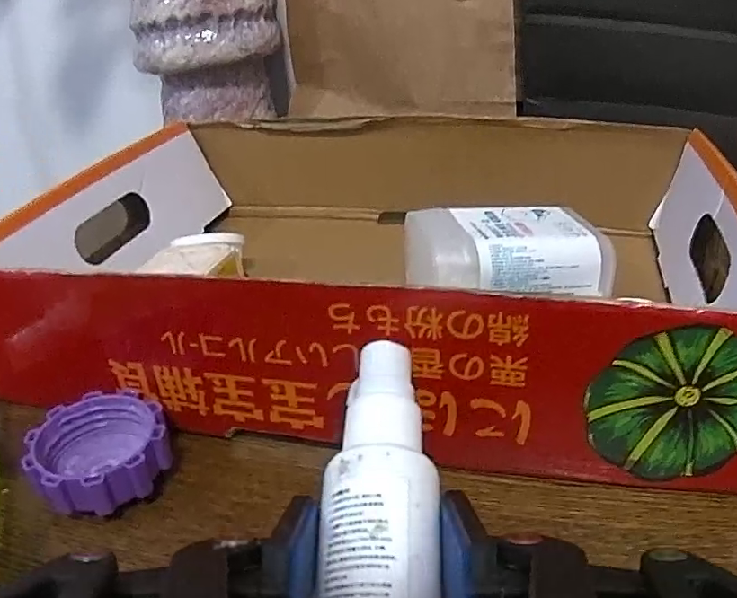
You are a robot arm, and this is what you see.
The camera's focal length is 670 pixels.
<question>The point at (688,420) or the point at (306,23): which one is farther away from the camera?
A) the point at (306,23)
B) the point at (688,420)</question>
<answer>A</answer>
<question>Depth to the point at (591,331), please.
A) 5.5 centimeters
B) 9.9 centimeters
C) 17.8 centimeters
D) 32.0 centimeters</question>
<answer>C</answer>
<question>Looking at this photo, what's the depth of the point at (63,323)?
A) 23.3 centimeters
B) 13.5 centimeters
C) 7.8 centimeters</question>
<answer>A</answer>
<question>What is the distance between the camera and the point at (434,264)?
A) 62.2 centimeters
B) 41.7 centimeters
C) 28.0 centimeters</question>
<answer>C</answer>
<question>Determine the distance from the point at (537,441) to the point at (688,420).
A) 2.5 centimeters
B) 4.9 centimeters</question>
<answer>B</answer>
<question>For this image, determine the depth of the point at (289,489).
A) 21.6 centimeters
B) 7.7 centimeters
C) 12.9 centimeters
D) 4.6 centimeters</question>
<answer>A</answer>
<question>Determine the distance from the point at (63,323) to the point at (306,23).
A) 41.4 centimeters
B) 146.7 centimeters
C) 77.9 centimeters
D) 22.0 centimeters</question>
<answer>A</answer>
